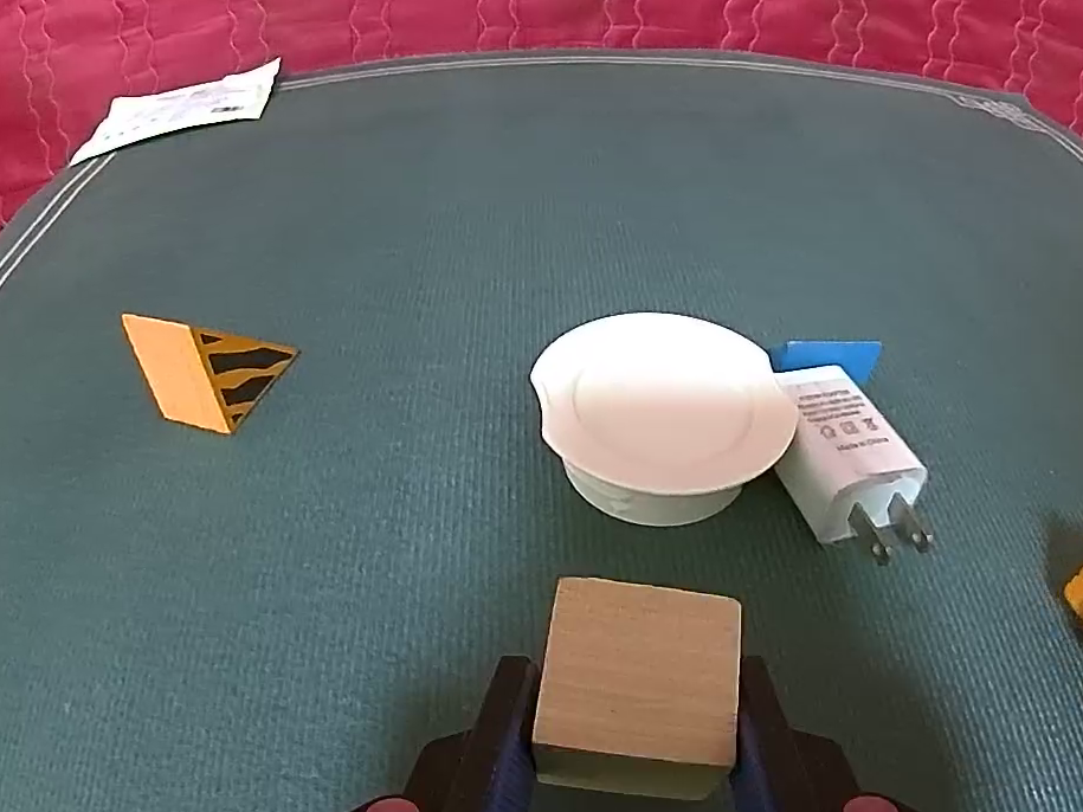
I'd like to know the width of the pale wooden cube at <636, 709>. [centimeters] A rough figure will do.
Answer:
Probably around 3 centimeters.
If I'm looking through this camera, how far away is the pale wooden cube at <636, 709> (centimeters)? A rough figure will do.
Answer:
Around 10 centimeters.
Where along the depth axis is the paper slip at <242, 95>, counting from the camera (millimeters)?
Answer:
Roughly 393 millimeters.
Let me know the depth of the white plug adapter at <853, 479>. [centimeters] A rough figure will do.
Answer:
About 16 centimeters from the camera.
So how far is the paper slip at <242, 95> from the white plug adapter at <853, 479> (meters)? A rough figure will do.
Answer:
Looks like 0.48 meters.
